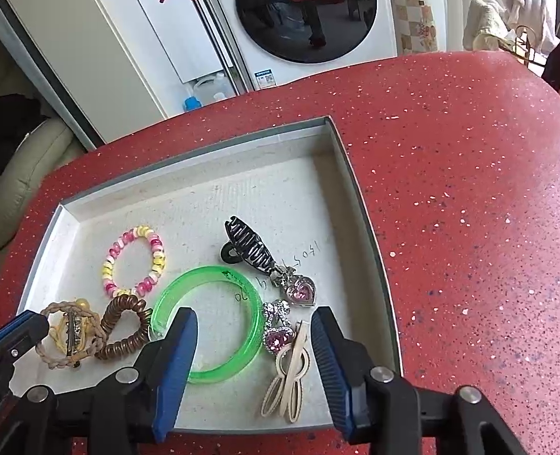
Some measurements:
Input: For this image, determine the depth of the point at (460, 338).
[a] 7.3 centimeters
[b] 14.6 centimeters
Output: [b] 14.6 centimeters
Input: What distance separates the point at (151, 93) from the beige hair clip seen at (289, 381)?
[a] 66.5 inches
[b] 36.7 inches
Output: [b] 36.7 inches
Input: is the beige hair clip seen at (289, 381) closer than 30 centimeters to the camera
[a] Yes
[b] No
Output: [a] Yes
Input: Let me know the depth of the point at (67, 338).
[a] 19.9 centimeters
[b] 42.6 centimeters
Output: [a] 19.9 centimeters
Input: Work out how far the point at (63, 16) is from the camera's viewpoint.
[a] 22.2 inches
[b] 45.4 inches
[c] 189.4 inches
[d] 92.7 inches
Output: [a] 22.2 inches
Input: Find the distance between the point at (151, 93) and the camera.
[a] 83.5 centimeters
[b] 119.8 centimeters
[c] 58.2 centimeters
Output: [a] 83.5 centimeters
